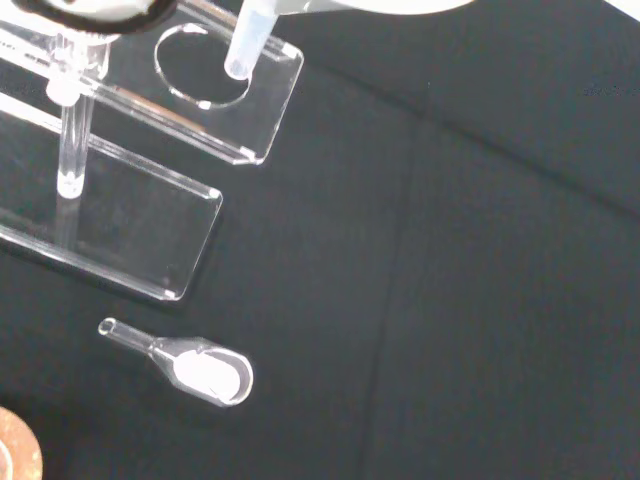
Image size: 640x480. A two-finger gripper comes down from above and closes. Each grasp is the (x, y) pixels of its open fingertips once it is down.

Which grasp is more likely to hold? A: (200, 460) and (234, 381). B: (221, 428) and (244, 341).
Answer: B

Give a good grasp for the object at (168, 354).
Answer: [[224, 427], [238, 338]]

